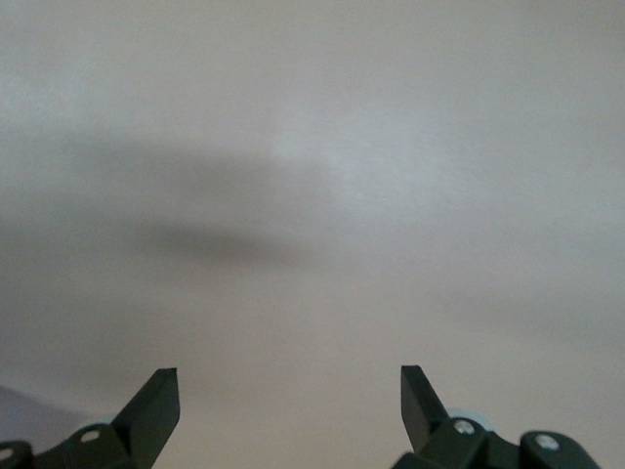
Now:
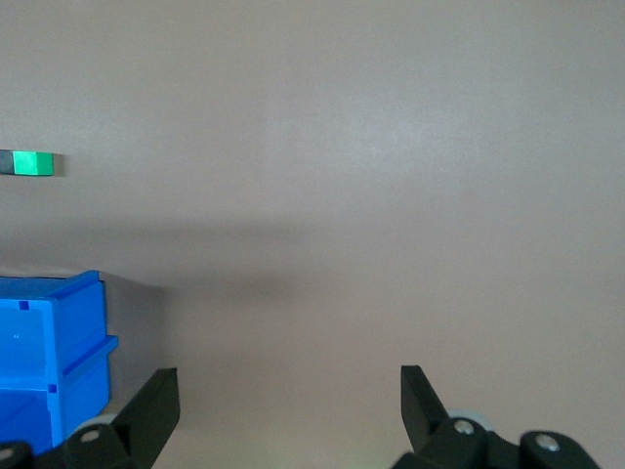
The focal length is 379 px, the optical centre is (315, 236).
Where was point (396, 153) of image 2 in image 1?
[419, 296]
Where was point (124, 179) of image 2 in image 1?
[39, 263]
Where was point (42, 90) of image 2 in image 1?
out of view
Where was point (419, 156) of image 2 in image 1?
[446, 305]
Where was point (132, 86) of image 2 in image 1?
[70, 139]
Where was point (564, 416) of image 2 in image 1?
out of view
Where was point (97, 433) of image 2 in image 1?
on the gripper
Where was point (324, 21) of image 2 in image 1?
[360, 111]
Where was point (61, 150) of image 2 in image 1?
out of view
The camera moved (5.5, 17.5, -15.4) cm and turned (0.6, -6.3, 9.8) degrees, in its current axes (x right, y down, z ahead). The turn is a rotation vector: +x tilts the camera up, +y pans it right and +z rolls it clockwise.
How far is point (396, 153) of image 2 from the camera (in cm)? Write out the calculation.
Same point in image 1: (419, 296)
Lens distortion: small
Corrected for the turn = (419, 296) rotated by (-0.6, 6.3, -9.8) degrees = (475, 279)
Disparity in y = 279 - 153 = 126 px
Pixels from centre = 279 - 236 = 43 px
Depth = (focal length * move down - pixels from centre * move ahead) / disparity = (379 * 17.5 - 43 * (-15.4)) / 126 = (6632.5 - (-662.2)) / 126 = 7294.7 / 126 = 57.9 cm
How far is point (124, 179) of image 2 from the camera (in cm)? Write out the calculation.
Same point in image 1: (39, 263)
Lens distortion: small
Corrected for the turn = (39, 263) rotated by (-0.6, 6.3, -9.8) degrees = (106, 305)
Disparity in y = 305 - 179 = 126 px
Pixels from centre = 305 - 236 = 69 px
Depth = (focal length * move down - pixels from centre * move ahead) / disparity = (379 * 17.5 - 69 * (-15.4)) / 126 = (6632.5 - (-1062.6)) / 126 = 7695.1 / 126 = 61.1 cm
